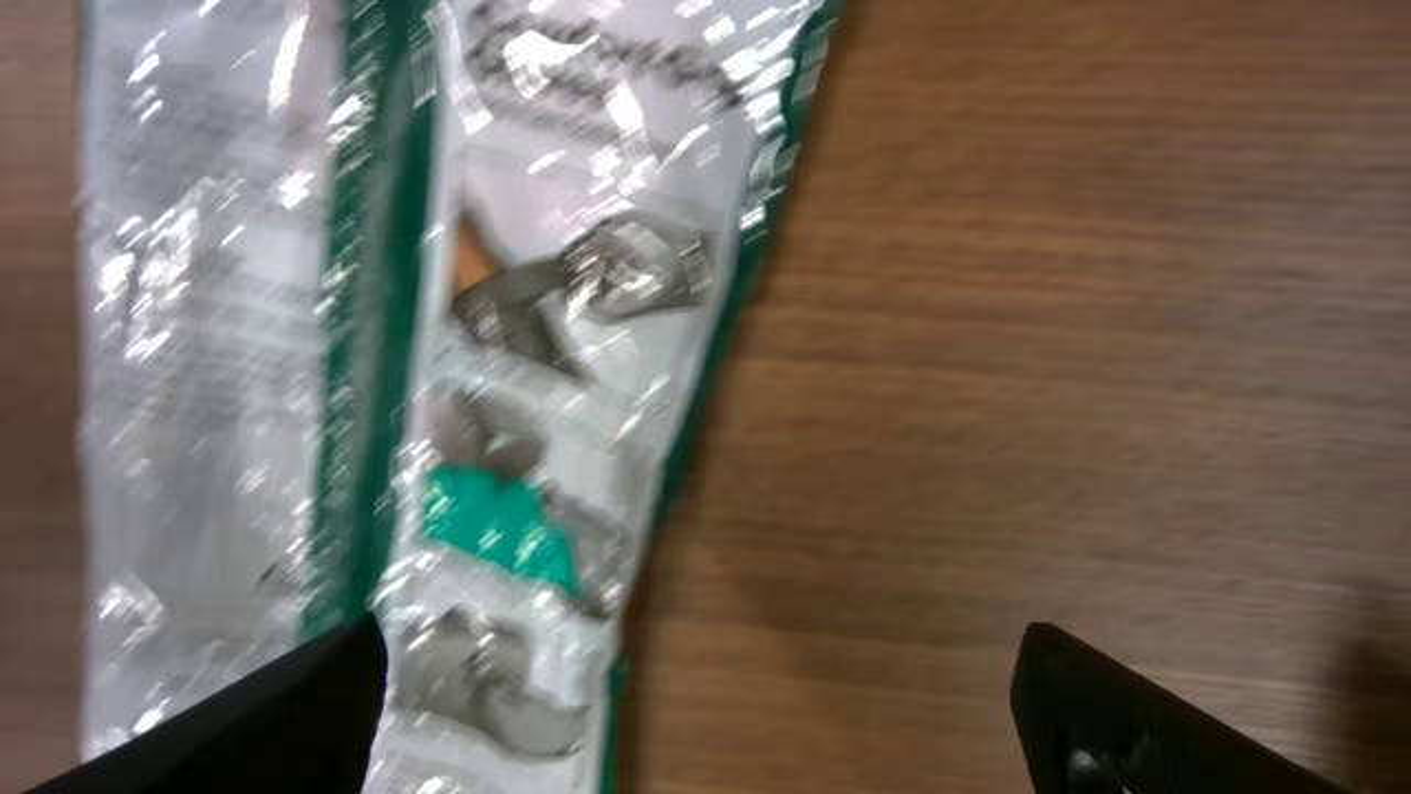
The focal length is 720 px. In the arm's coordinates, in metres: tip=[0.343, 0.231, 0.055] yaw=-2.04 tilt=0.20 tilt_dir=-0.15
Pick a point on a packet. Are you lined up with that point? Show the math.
Packet: at (629, 100)
Spot straight below the gripper: (718, 483)
Offset right in the picture ~ -0.018 m
Offset up in the picture ~ 0.080 m
Picture right, in the arm's axes = (cos(yaw), sin(yaw)) = (cos(-2.04), sin(-2.04)) = (-0.452, -0.892)
Picture up, in the arm's axes = (-sin(yaw), cos(yaw)) = (0.892, -0.452)
Move = offset right * picture right + offset up * picture up = -0.018 * (-0.452, -0.892) + 0.080 * (0.892, -0.452) = (0.079, -0.020) m
Goal = tip + move = (0.343, 0.231) + (0.079, -0.020) = (0.422, 0.211) m
Distance to move = sqrt(0.079**2 + (-0.020)**2) = 0.081 m
Lined up (within 0.02 m)? 0.081 >= 0.02, so no
